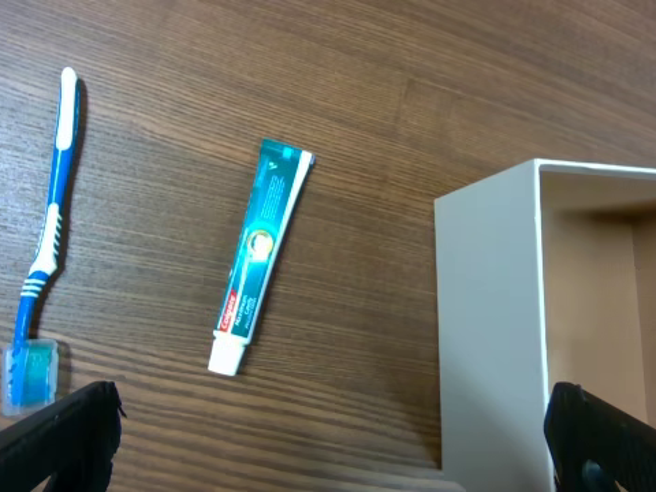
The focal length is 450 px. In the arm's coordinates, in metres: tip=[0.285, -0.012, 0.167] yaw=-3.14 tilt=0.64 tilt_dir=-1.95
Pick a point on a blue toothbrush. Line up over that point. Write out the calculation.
Blue toothbrush: at (32, 354)
Where the gripper would land: (253, 340)
Offset right in the image ≈ -0.113 m
Offset up in the image ≈ -0.006 m
Image right, in the arm's axes = (cos(yaw), sin(yaw)) = (cos(-3.14), sin(-3.14)) = (-1.000, -0.002)
Image up, in the arm's axes = (-sin(yaw), cos(yaw)) = (0.002, -1.000)
Move = offset right × image right + offset up × image up = -0.113 × (-1.000, -0.002) + (-0.006) × (0.002, -1.000) = (0.113, 0.006) m
Goal = tip + move = (0.285, -0.012) + (0.113, 0.006) = (0.398, -0.006) m
Length of the move = √(0.113² + 0.006²) = 0.113 m
Lined up to begin with (within 0.02 m)? 0.113 ≥ 0.02, so no
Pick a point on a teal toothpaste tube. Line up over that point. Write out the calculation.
Teal toothpaste tube: at (284, 161)
Where the gripper would land: (253, 340)
Offset right in the image ≈ 0.014 m
Offset up in the image ≈ 0.110 m
Image right, in the arm's axes = (cos(yaw), sin(yaw)) = (cos(-3.14), sin(-3.14)) = (-1.000, -0.002)
Image up, in the arm's axes = (-sin(yaw), cos(yaw)) = (0.002, -1.000)
Move = offset right × image right + offset up × image up = 0.014 × (-1.000, -0.002) + 0.110 × (0.002, -1.000) = (-0.014, -0.110) m
Goal = tip + move = (0.285, -0.012) + (-0.014, -0.110) = (0.271, -0.122) m
Length of the move = √((-0.014)² + (-0.110)²) = 0.111 m
Lined up to begin with (within 0.02 m)? 0.111 ≥ 0.02, so no
